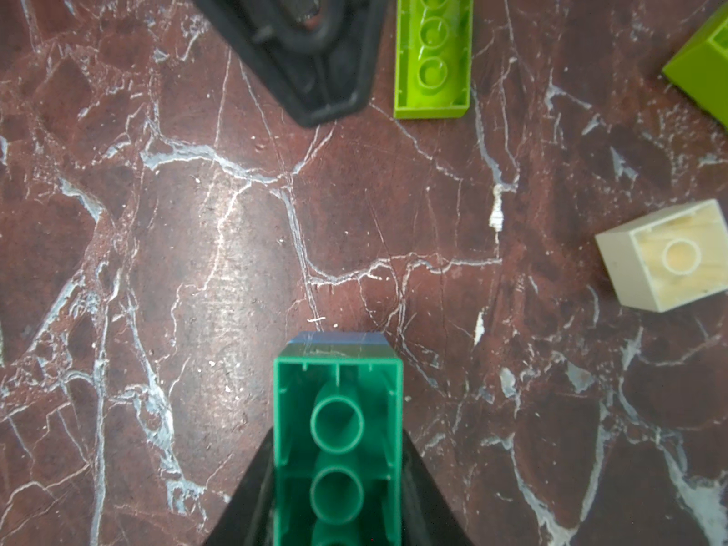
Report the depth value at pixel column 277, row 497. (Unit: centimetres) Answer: 7.6
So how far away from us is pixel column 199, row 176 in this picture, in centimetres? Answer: 15.3
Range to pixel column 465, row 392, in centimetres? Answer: 15.6
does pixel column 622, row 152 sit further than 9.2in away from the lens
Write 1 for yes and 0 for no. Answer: 0
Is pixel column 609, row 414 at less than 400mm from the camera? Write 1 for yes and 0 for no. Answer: 1
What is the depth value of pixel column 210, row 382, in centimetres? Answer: 15.8
